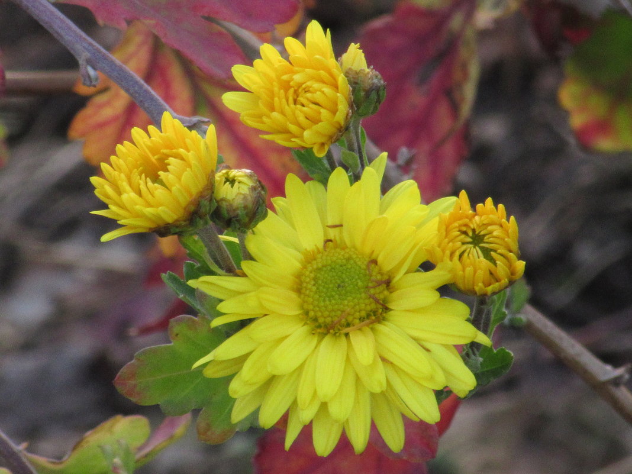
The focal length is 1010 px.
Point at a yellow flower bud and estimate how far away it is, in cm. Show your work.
Position in the image: (160, 180)
Edges: (102, 237), (215, 137)
Span in pixels = √((215 − 102)² + (237 − 137)²) = 151 px
Actual span ≈ 2.7 cm
Depth = focal length × actual span ÷ span in pixels = 1010 × 2.7 ÷ 151 = 18.1 cm
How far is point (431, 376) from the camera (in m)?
0.176
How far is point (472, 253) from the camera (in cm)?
17.9
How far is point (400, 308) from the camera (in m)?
0.186
